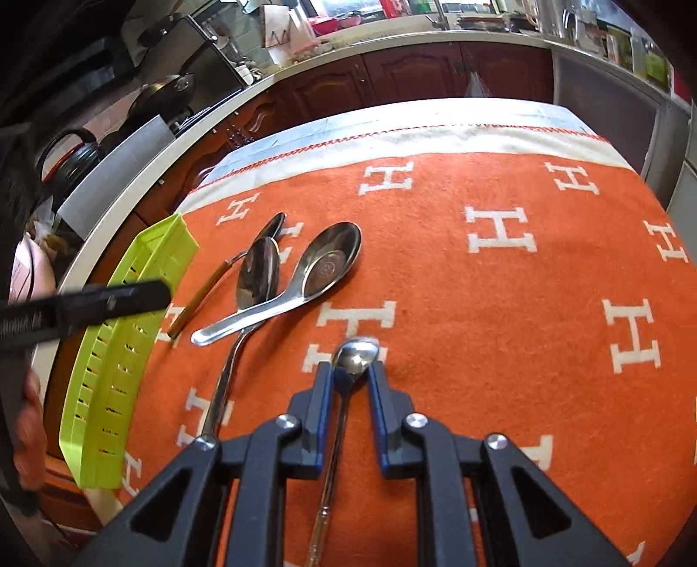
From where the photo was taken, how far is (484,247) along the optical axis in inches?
5.86

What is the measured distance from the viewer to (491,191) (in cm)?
17.2

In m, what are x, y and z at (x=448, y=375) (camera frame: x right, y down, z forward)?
(0.047, 0.036, 0.118)

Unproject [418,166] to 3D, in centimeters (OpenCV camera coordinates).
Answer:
(6.2, -12.1, 21.4)

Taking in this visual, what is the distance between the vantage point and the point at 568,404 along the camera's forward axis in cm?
8.8

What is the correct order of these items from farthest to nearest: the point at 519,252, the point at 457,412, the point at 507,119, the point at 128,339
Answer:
the point at 507,119, the point at 128,339, the point at 519,252, the point at 457,412

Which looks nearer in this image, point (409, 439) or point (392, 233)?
point (409, 439)

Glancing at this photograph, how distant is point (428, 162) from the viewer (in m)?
0.213

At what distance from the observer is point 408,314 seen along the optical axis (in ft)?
0.467

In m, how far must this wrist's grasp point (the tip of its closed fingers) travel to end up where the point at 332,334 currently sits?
0.030

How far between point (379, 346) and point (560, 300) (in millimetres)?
107

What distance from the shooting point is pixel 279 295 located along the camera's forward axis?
6.49 inches

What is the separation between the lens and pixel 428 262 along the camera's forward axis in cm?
15.6

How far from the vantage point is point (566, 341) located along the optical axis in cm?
10.3

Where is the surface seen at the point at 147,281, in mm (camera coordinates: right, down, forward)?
(-110, -11, 114)

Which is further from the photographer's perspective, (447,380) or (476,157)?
(476,157)

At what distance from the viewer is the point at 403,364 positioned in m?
0.129

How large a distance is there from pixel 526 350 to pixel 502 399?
0.092ft

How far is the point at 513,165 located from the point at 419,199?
0.334 ft

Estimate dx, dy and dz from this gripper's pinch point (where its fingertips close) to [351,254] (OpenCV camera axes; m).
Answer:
(0.000, -0.065, 0.037)

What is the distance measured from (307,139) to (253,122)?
0.544 meters

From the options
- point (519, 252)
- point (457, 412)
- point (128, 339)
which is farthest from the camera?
point (128, 339)

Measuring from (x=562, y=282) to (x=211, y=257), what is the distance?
0.960 ft

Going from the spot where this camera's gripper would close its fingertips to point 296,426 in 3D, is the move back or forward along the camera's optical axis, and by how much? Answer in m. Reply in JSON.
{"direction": "back", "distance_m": 0.055}

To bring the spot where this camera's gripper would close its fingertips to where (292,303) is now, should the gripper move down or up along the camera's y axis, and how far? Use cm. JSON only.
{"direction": "up", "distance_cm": 3.5}

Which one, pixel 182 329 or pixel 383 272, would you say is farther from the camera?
pixel 182 329

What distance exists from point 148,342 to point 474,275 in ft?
0.902
